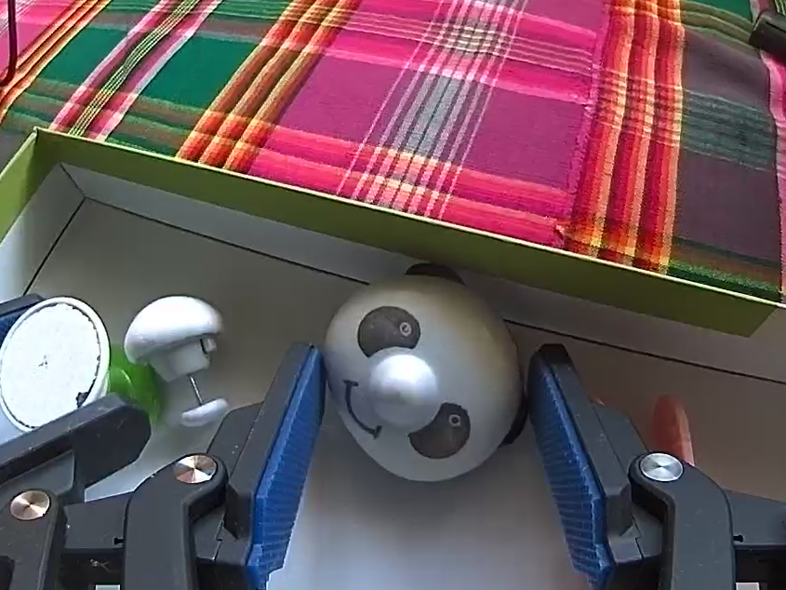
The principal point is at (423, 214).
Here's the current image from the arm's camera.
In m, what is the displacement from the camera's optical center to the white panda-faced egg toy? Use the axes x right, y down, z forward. (0.000, 0.029, 0.108)
